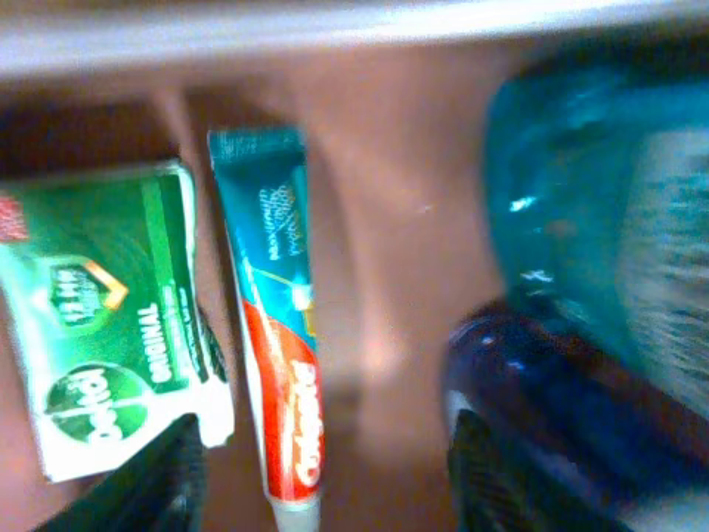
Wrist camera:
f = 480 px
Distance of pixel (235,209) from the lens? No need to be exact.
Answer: Depth: 135 millimeters.
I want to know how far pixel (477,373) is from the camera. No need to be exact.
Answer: I'd say 162 millimeters.
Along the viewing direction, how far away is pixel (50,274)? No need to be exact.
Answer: About 116 millimeters from the camera.
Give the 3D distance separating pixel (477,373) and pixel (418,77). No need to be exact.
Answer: Somewhere around 98 millimeters.
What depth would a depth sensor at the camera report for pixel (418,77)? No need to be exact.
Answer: The camera is 151 millimeters from pixel (418,77).
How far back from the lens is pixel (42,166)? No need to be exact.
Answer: 137 millimeters, roughly.
